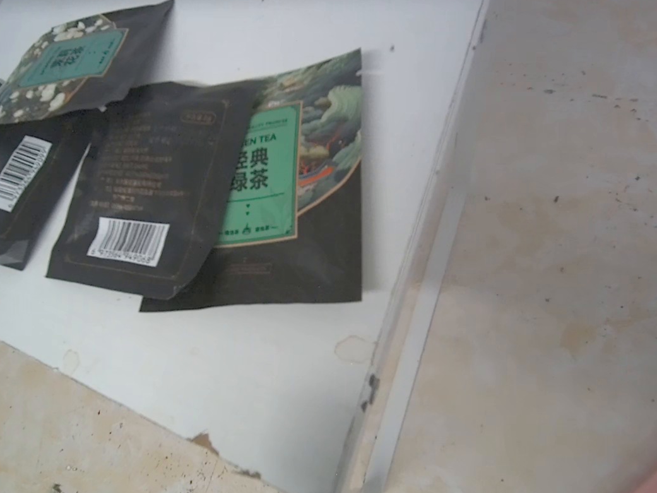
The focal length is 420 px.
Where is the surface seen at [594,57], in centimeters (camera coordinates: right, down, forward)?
(18.4, -12.3, 34.2)

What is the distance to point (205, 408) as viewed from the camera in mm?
123

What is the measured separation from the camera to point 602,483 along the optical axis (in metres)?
0.237

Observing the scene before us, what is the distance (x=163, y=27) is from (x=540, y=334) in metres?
0.260

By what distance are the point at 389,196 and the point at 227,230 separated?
0.177 ft

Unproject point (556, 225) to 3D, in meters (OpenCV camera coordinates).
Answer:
(0.141, -0.011, 0.297)

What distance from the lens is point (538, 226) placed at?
29.8cm

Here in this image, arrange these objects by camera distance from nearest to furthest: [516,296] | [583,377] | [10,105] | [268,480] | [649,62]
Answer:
[268,480]
[10,105]
[583,377]
[516,296]
[649,62]

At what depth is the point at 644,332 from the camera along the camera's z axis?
0.862 feet

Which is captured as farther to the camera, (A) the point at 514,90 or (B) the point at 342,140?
(A) the point at 514,90

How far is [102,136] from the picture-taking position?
0.174 m

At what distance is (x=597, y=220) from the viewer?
0.963 ft

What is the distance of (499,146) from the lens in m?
0.328

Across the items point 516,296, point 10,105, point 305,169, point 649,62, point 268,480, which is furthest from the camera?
point 649,62

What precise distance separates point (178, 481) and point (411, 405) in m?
0.166

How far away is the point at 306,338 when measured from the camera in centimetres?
12.6

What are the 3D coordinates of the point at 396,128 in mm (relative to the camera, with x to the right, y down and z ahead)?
(21, -36, 147)

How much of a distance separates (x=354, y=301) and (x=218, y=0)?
0.508 ft

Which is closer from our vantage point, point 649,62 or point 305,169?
point 305,169

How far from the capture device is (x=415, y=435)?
0.261 meters

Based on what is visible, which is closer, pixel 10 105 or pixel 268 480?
pixel 268 480

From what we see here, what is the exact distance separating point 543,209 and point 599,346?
8.5 cm

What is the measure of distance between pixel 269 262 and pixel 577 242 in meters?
0.232
